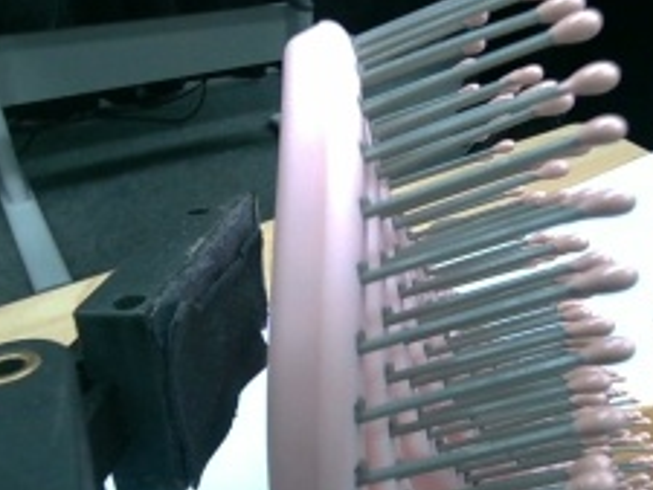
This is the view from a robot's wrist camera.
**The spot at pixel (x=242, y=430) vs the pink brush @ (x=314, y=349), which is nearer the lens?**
The pink brush @ (x=314, y=349).

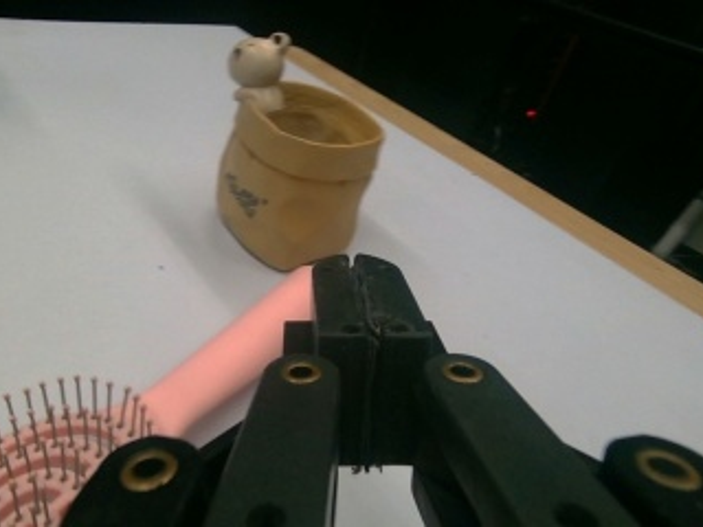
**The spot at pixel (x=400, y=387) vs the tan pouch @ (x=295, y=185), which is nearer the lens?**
The spot at pixel (x=400, y=387).

